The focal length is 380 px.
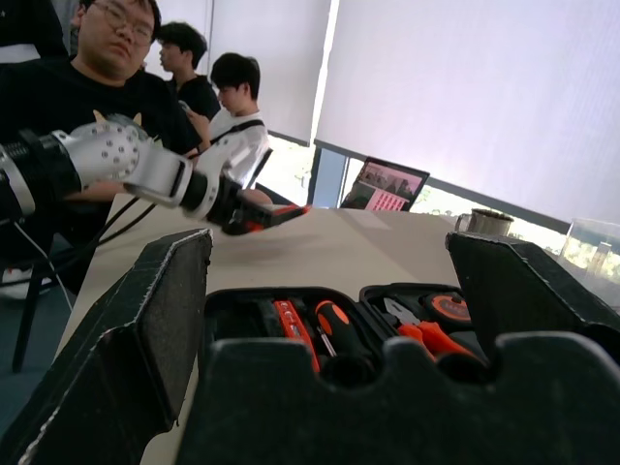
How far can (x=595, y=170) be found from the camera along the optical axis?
815mm

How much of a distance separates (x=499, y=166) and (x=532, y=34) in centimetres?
31.5

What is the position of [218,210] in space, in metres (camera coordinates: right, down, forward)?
(-0.105, -0.022, 0.454)

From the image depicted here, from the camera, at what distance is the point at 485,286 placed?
3.37 inches

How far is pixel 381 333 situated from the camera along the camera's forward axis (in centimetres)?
32.0

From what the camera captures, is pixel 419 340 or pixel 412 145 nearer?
pixel 419 340

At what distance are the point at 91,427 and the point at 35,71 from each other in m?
1.147

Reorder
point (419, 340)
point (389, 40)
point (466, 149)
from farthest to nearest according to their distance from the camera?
point (389, 40)
point (466, 149)
point (419, 340)

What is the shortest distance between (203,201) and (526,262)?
1.303 ft

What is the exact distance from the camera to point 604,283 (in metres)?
0.485

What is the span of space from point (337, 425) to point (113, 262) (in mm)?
414

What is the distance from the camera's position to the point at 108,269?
38.3cm

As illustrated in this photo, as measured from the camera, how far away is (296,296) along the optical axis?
363 millimetres

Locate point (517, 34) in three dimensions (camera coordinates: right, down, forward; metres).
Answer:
(0.519, -0.479, 0.939)

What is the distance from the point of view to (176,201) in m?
0.415

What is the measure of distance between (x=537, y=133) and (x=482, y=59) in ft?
0.852

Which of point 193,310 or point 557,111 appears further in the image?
point 557,111

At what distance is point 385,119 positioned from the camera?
4.285 ft

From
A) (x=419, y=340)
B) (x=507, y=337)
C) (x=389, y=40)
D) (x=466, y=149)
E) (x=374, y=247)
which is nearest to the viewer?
(x=507, y=337)

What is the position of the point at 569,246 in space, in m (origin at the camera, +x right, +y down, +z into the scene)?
(0.362, 0.025, 0.526)

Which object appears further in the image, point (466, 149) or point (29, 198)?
point (466, 149)

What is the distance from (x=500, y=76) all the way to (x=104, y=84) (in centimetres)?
103.9

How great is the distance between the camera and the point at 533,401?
45 millimetres
